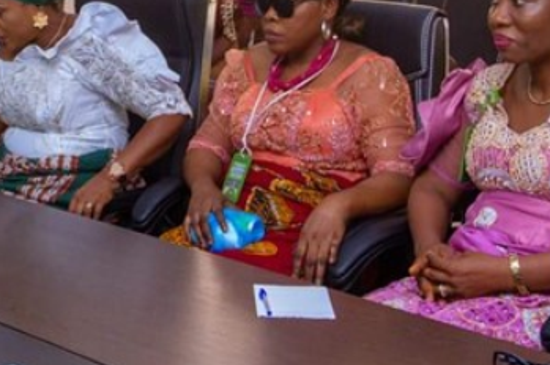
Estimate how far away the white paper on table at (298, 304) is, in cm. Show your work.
Opposite edges: (254, 301), (332, 303)
Real span ≈ 11.2 cm
Span in pixels = √((332 - 254)² + (303 - 301)²) = 78 px
Focal length ≈ 1400 px
Distance from the camera = focal length × real span / span in pixels = 1400 × 11.2 / 78 = 201.0 cm
